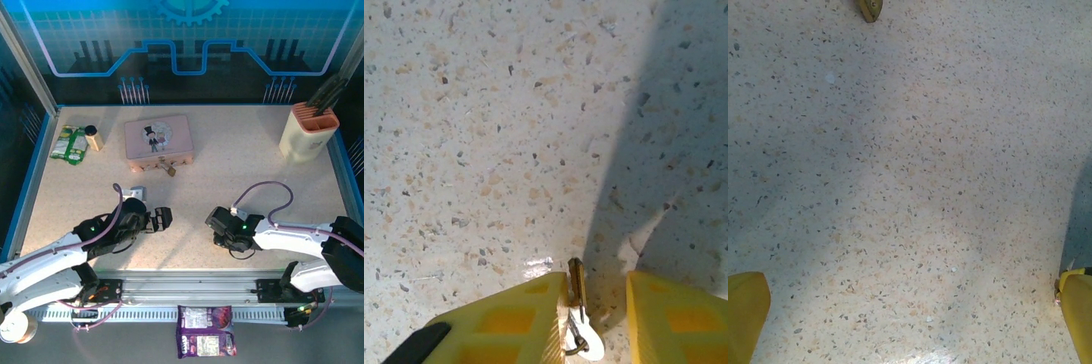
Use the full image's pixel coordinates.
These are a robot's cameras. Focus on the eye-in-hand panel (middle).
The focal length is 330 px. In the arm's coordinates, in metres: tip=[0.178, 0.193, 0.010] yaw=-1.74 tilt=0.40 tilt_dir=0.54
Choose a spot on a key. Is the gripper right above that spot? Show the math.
Key: pixel (576, 293)
Going straight down, the gripper lands at: (598, 284)
Offset right in the image ~ -0.007 m
Offset up in the image ~ -0.003 m
Image right, in the arm's axes = (cos(yaw), sin(yaw)) = (cos(-1.74), sin(-1.74)) = (-0.168, -0.986)
Image up, in the arm's axes = (-sin(yaw), cos(yaw)) = (0.986, -0.168)
Move = offset right * image right + offset up * image up = -0.007 * (-0.168, -0.986) + (-0.003) * (0.986, -0.168) = (-0.002, 0.007) m
New position = tip + move = (0.178, 0.193) + (-0.002, 0.007) = (0.176, 0.200) m
Distance to move = sqrt((-0.002)**2 + 0.007**2) = 0.007 m
Lined up (within 0.02 m)? 0.007 < 0.02, so yes
